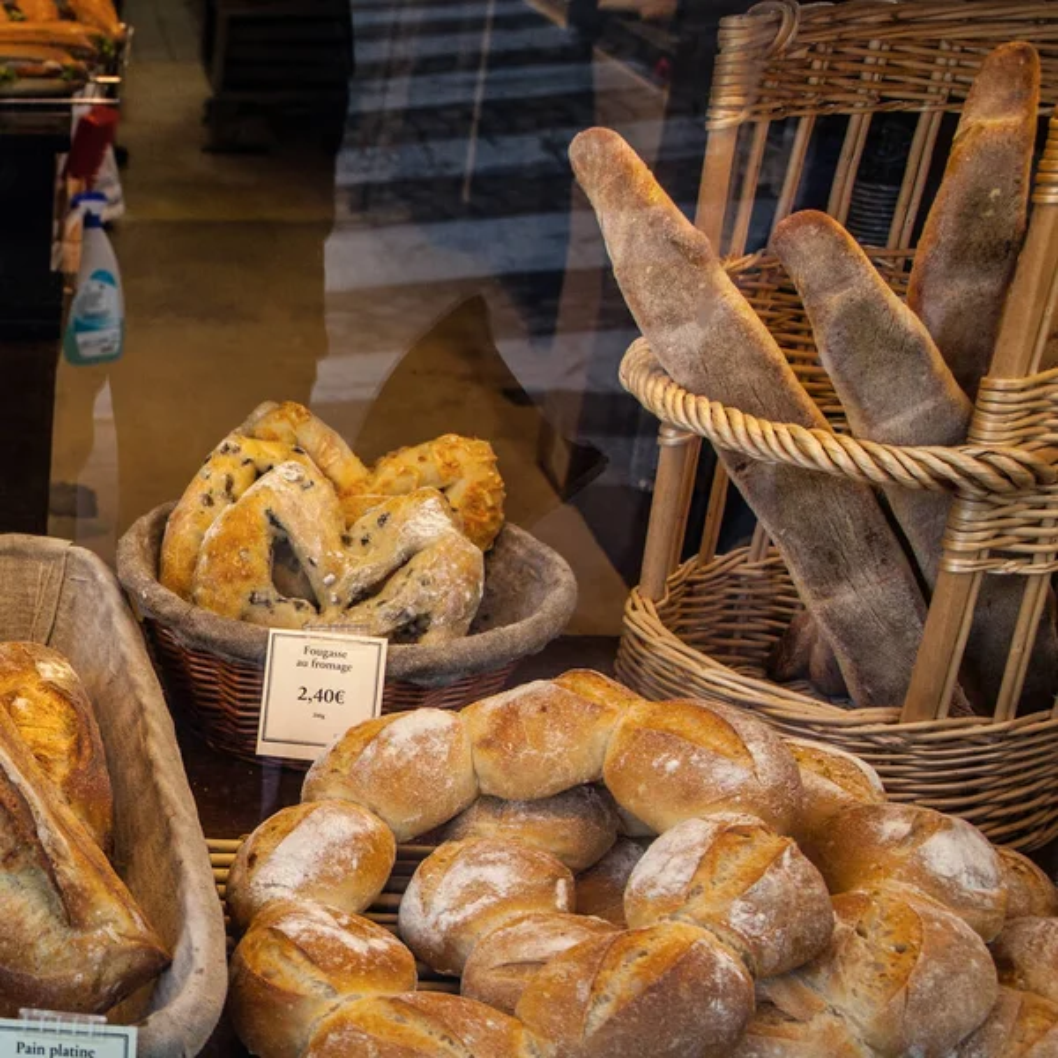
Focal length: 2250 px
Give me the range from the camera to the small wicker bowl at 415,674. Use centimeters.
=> 137.0 cm
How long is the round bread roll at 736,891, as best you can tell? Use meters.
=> 0.096 m
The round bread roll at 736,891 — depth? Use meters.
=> 1.069 m
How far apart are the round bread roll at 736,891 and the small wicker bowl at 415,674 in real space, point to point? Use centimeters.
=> 35.5 cm
